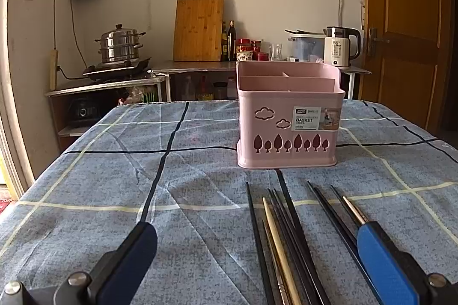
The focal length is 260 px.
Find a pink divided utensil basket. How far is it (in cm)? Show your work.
Location: (291, 104)
Edge pixels: (239, 115), (340, 114)
Span in pixels = sqrt((340 - 239)^2 + (115 - 114)^2) = 101 px
Real span: about 13.9 cm
Depth = focal length * real span / span in pixels = 260 * 13.9 / 101 = 35.8 cm
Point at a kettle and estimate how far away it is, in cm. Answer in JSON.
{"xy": [336, 44], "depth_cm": 129.7}
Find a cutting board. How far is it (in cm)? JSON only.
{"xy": [198, 15], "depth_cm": 150.4}
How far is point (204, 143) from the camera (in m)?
0.438
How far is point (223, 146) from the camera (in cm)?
43.3
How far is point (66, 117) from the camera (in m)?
1.305
